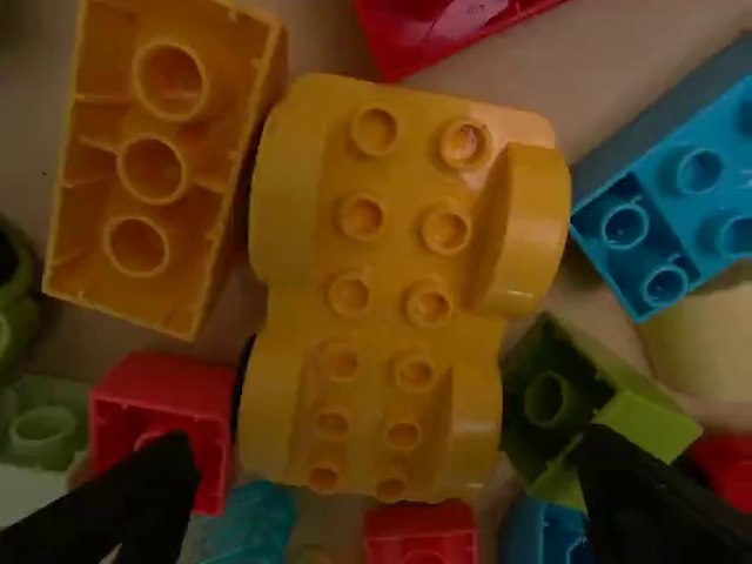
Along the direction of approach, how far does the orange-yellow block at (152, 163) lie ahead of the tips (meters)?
Around 0.020 meters

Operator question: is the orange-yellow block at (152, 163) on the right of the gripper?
No

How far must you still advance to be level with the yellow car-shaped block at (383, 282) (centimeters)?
Around 1.1 centimeters

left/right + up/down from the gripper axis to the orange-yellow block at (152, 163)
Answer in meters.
Left by 0.046 meters and up by 0.055 meters

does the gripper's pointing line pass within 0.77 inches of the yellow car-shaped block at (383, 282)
No

